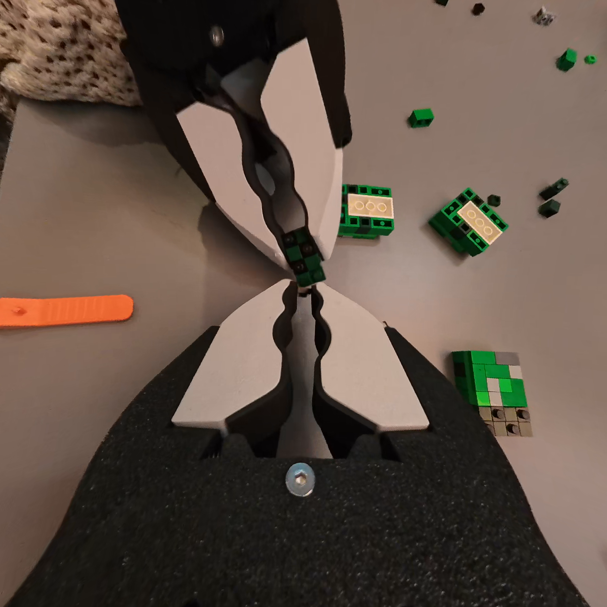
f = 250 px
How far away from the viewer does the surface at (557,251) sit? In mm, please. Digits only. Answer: 201
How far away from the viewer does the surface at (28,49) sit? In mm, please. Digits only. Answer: 151
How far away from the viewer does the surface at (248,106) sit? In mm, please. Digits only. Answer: 135
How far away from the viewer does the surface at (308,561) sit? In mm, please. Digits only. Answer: 40
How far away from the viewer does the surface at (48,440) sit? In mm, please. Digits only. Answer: 136
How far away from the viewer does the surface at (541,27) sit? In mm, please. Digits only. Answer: 265
